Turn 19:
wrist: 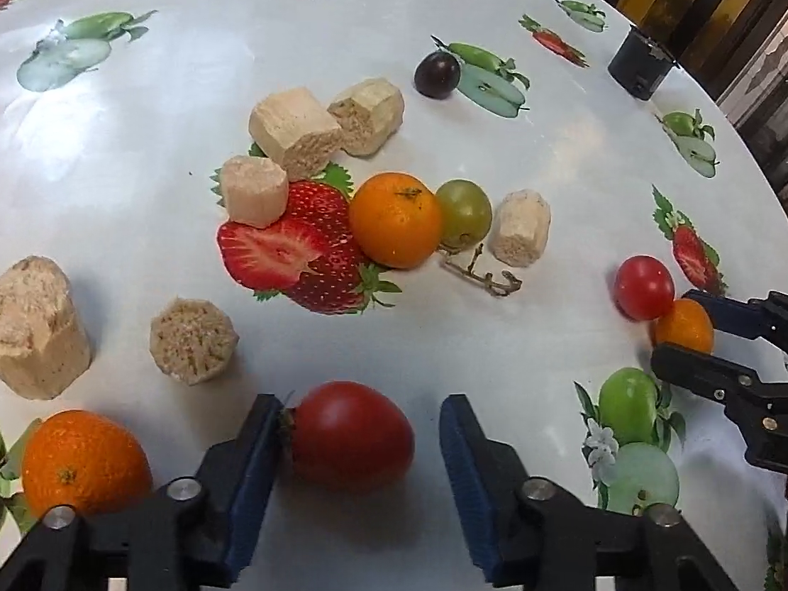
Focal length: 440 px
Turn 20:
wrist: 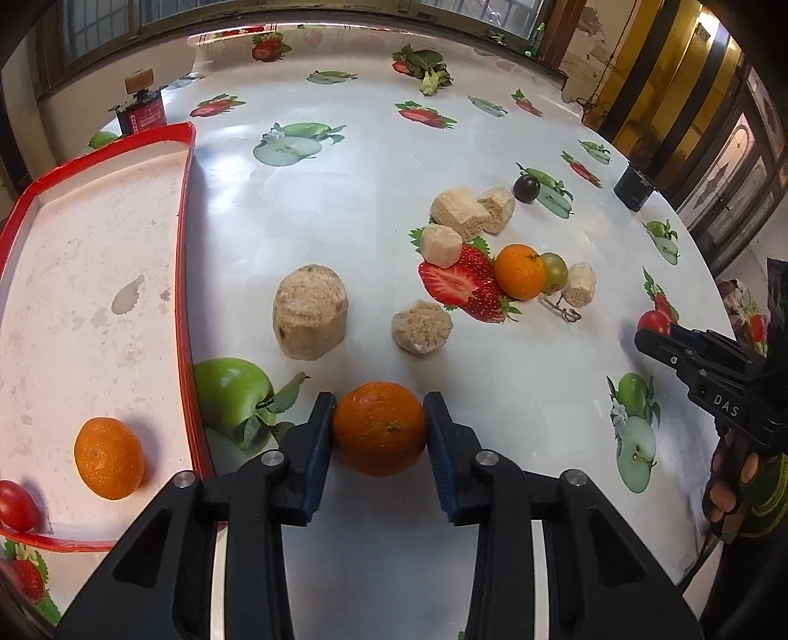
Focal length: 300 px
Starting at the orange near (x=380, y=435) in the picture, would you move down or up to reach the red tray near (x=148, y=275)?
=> Up
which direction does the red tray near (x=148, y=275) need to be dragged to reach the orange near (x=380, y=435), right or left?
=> Right
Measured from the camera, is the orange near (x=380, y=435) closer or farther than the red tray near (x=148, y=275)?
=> Closer
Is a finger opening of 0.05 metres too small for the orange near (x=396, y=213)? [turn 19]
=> Nope
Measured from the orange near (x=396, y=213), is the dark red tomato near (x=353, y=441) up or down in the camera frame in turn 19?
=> Down
